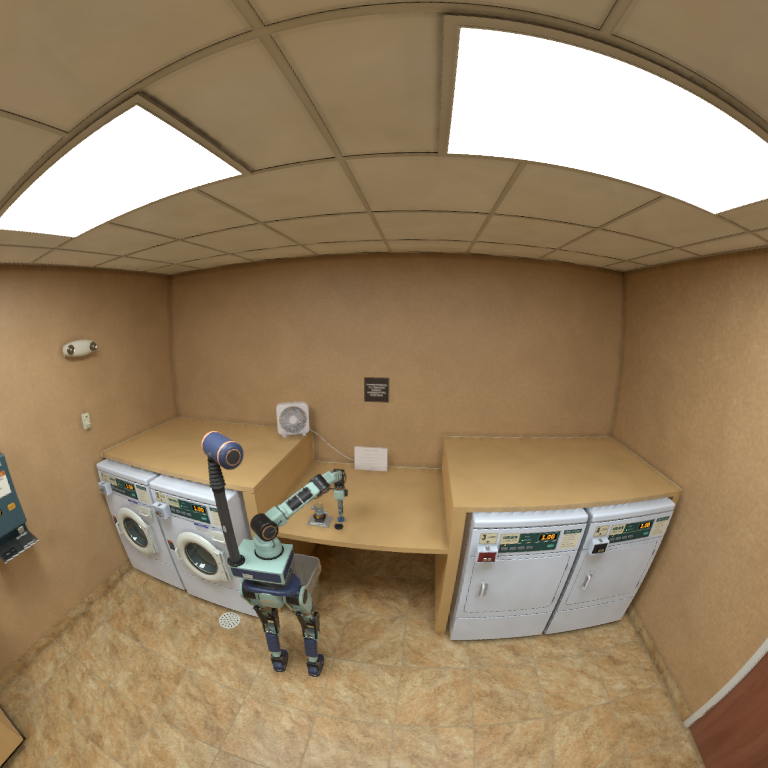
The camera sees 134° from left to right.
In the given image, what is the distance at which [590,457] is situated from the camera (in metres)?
2.145

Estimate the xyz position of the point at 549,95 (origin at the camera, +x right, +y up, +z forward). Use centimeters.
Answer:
(36.7, 63.9, 45.9)

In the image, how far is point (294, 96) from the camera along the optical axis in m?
0.545

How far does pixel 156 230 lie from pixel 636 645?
4.164 m

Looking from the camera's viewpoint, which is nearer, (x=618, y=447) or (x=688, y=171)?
(x=688, y=171)

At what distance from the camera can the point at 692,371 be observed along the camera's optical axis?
4.805ft

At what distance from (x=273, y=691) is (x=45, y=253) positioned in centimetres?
306.0

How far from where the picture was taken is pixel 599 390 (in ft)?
8.143

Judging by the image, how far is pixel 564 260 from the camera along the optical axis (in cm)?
226.4

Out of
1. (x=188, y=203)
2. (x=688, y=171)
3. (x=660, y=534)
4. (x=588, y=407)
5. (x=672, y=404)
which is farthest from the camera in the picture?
(x=588, y=407)

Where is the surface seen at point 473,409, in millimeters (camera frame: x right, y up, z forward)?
(746, -212, 2659)

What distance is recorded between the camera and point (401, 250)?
2.429m

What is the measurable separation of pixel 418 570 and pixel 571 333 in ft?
8.023

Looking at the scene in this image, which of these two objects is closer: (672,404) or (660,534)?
(660,534)

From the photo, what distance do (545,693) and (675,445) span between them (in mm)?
1853

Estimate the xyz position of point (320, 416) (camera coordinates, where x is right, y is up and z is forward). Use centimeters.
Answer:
(-55.8, -28.6, 283.7)

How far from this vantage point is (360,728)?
3.649 feet

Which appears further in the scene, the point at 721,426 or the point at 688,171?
the point at 721,426

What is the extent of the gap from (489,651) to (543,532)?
1.047 meters

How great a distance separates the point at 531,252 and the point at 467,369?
106.7 cm

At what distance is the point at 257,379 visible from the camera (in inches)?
112.15

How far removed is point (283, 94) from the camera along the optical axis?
53.0 cm

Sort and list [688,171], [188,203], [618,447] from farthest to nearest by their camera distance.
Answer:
1. [618,447]
2. [188,203]
3. [688,171]
